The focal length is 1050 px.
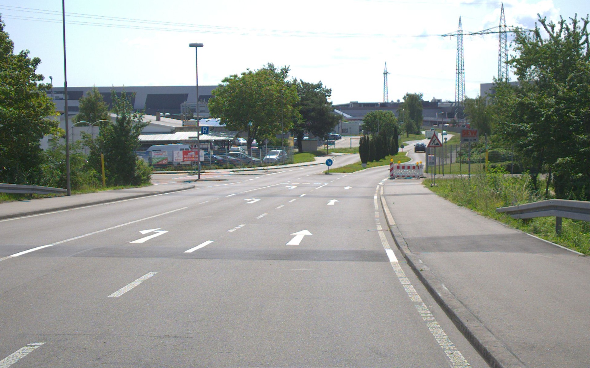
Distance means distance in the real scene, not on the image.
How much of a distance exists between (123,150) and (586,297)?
47477mm

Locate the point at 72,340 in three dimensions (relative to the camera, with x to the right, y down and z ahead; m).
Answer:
(-1.88, 1.35, 8.96)

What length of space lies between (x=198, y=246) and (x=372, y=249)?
3.09 meters

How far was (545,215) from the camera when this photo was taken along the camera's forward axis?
2062cm

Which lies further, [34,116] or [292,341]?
[34,116]

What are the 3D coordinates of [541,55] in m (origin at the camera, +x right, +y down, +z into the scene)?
(9.00, -4.51, 38.09)

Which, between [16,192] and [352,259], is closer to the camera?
[352,259]

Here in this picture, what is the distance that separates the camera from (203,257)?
55.6 feet

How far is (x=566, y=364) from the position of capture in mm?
7454

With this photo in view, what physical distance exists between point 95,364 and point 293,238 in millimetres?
13330

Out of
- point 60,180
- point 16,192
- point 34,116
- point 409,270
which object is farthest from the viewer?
point 60,180

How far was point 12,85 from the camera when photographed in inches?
1609

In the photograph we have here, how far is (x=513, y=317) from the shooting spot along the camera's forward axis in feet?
32.0

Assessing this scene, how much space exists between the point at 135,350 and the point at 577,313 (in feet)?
13.7

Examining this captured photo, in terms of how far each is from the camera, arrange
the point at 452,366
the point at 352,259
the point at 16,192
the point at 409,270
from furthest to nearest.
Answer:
the point at 16,192, the point at 352,259, the point at 409,270, the point at 452,366

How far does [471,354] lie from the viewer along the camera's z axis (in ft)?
27.5

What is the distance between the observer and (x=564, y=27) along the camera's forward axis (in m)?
37.8

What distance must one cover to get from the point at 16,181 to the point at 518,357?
3109cm

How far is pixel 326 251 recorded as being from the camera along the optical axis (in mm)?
18182

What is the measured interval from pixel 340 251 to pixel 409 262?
83.0 inches

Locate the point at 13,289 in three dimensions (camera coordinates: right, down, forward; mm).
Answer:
(-3301, 1276, 12411)

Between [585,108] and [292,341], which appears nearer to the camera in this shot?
[292,341]

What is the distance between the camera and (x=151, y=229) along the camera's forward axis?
77.3ft
